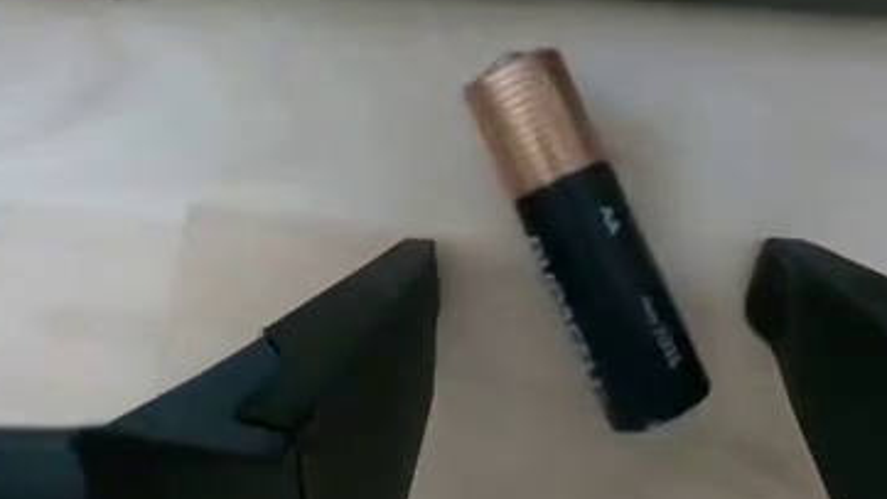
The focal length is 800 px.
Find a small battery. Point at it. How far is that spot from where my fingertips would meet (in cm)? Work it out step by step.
Where the fingertips would meet: at (598, 277), depth ≈ 11.0 cm
Small battery: at (524, 97), depth ≈ 9.5 cm
Ahead = object depth − fingertip depth = 9.5 − 11.0 = -1.5 cm
Right of the fingertips ≈ -1.0 cm
Down from the fingertips ≈ -2.4 cm
Distance = √(ahead² + right² + down²) = √((-1.5)² + (-1.0)² + (-2.4)²) = 3.0 cm
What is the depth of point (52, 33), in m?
0.102
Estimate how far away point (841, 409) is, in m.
0.081
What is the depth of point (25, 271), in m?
0.100
